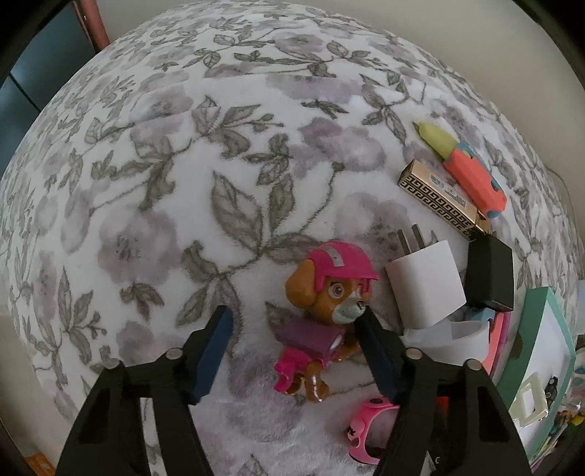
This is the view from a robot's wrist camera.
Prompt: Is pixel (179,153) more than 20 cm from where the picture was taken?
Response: no

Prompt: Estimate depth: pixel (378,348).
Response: 7.9 cm

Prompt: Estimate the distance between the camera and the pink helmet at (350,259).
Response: 9.7 cm

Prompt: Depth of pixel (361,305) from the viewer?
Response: 9.4 cm

